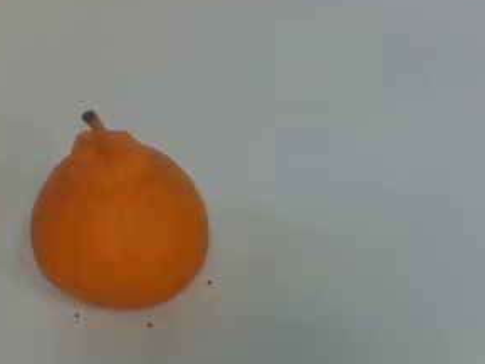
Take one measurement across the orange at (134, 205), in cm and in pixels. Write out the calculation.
Physical size ≈ 7.6 cm
Endpoints: (81, 300), (164, 153)
Size in pixels = √((164 - 81)² + (300 - 153)²) = 169 px
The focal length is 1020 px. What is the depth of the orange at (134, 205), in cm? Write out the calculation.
Depth = focal length × physical size / size in pixels = 1020 × 7.6 / 169 = 45.9 cm
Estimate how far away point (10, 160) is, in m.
0.552
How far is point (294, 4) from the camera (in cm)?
65.6
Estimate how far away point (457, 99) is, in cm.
59.3
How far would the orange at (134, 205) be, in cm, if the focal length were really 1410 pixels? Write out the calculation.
Depth = focal length × physical size / size in pixels = 1410 × 7.6 / 169 = 63.4 cm
